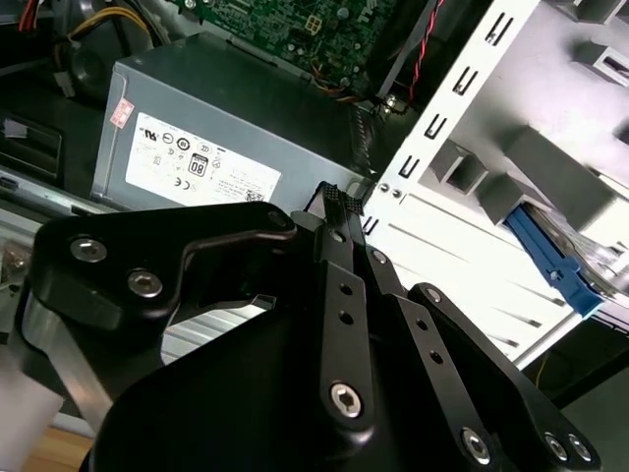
closer to viewer the point at (x=397, y=195) vs the point at (x=310, y=127) ... The point at (x=397, y=195).
farther item, the point at (x=379, y=418) vs the point at (x=276, y=198) ... The point at (x=276, y=198).
larger camera distance the point at (x=250, y=288) or the point at (x=323, y=348) ... The point at (x=250, y=288).
real distance the point at (x=276, y=198) to the point at (x=397, y=195) ... 6.6 cm.
the point at (x=335, y=278) depth ... 9.5 cm.
the point at (x=323, y=348) to the point at (x=250, y=288) straight line ... 4.1 cm.
